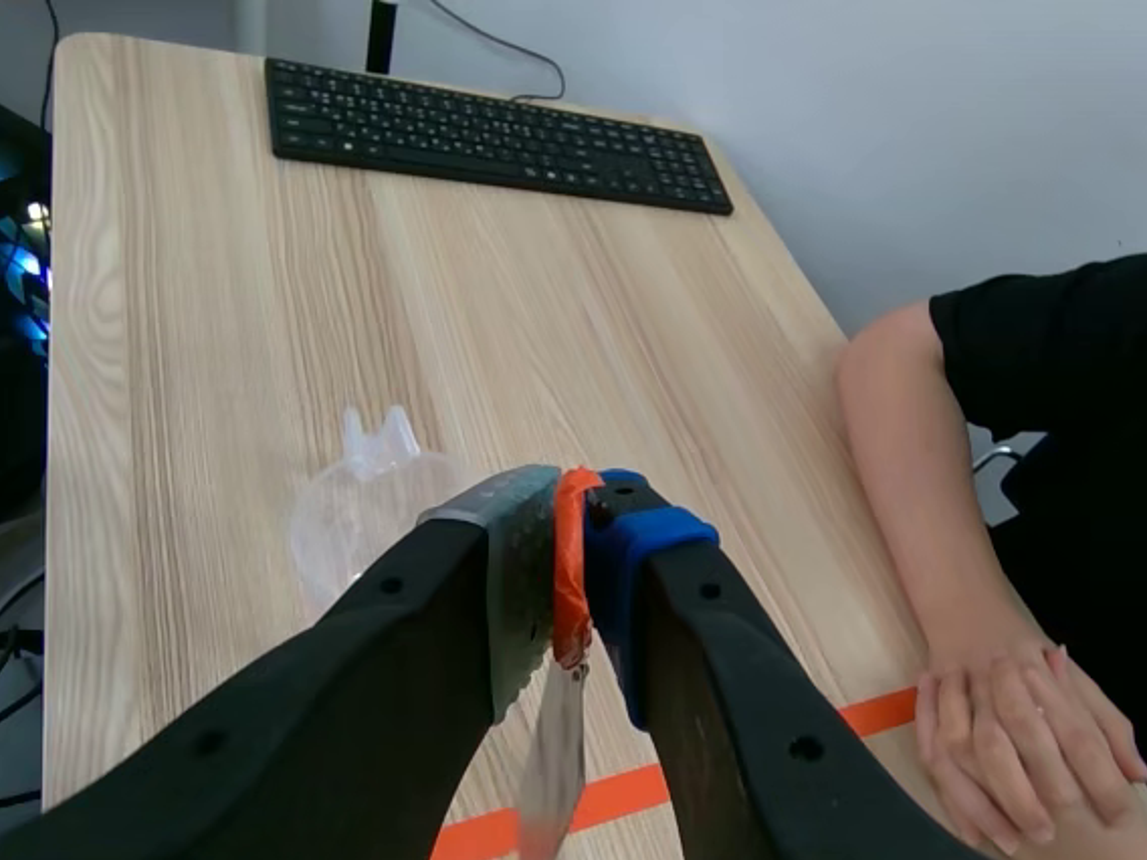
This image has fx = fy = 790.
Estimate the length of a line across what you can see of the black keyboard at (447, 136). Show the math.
Physical size ≈ 40.9 cm
Edge pixels: (268, 106), (721, 182)
Size in pixels = √((721 - 268)² + (182 - 106)²) = 459 px
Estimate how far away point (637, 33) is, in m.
0.828
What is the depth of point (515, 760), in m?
0.386
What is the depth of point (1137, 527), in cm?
54.7
